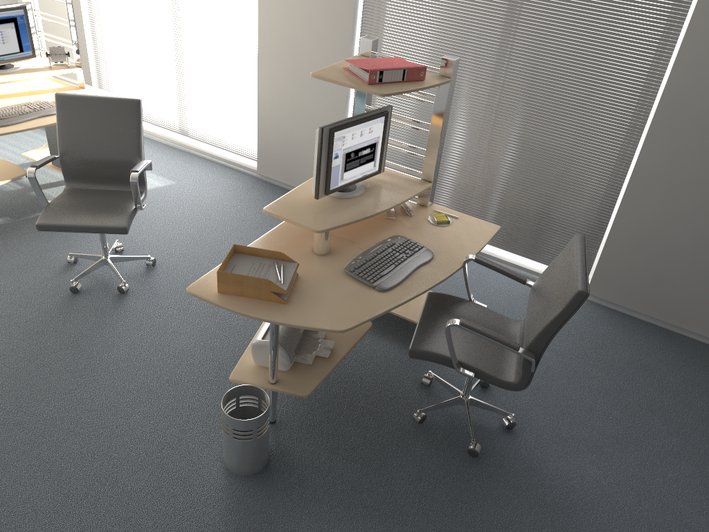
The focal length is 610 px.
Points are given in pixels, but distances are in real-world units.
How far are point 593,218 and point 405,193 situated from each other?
58.3 inches

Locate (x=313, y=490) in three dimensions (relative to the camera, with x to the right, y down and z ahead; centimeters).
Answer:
(-18, 100, 275)

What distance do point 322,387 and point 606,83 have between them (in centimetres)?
240

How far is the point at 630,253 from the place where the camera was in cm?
392

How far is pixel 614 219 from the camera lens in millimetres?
3872

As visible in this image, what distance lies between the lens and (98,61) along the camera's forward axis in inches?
224

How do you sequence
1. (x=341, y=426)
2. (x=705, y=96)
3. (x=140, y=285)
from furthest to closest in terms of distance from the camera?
(x=140, y=285)
(x=705, y=96)
(x=341, y=426)

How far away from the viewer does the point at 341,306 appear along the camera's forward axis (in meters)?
2.68

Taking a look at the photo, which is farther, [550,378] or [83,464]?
[550,378]

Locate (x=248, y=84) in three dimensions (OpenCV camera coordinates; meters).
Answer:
(-0.85, -1.45, 4.92)

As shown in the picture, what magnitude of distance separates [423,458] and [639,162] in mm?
2168

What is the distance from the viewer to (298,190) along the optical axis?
3198 millimetres

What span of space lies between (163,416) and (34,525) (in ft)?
2.32

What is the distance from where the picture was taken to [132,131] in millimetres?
3656

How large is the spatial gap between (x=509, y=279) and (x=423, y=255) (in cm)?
146

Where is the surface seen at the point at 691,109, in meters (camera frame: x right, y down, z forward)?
(1.86, -0.86, 3.38)

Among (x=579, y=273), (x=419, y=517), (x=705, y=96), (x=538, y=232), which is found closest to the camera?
(x=579, y=273)

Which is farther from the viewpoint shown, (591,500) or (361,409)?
(361,409)

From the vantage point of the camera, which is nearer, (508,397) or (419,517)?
(419,517)

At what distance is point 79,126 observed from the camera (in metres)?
3.62

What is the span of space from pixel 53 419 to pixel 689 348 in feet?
12.0

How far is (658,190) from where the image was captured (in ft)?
12.0

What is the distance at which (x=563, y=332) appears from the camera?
12.7ft
